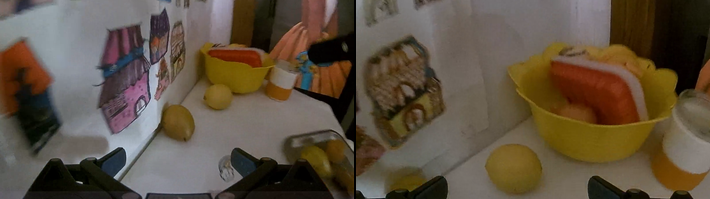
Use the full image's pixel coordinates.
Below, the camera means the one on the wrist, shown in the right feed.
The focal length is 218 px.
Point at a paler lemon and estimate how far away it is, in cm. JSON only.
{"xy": [514, 168], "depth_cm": 22.5}
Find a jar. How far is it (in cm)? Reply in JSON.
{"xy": [689, 146], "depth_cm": 17.0}
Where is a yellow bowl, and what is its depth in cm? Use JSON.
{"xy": [588, 140], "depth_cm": 21.3}
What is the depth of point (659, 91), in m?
0.237
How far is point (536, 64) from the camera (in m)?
0.307
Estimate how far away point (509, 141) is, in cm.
32.2
